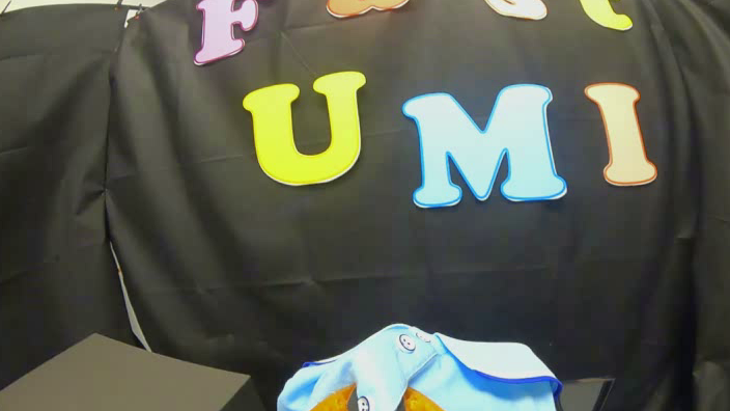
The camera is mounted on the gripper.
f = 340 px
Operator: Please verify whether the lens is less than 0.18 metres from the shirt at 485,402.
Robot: Yep.
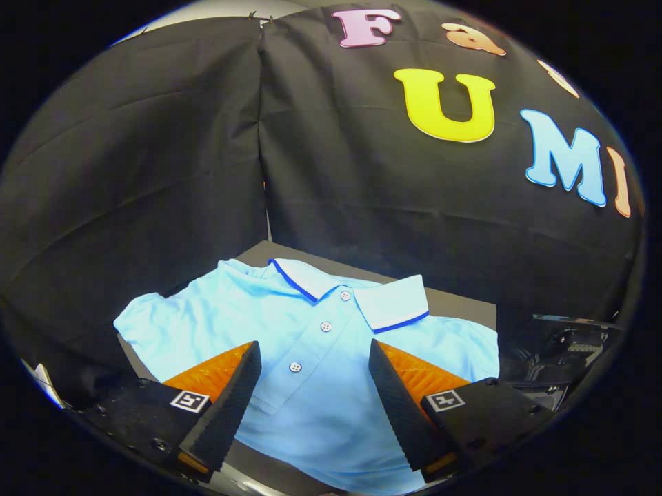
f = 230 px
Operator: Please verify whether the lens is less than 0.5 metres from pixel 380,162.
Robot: Nope.
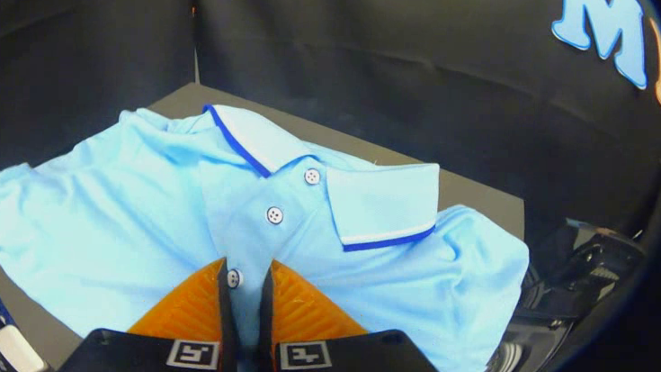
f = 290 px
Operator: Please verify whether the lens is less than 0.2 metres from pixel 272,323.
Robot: Yep.
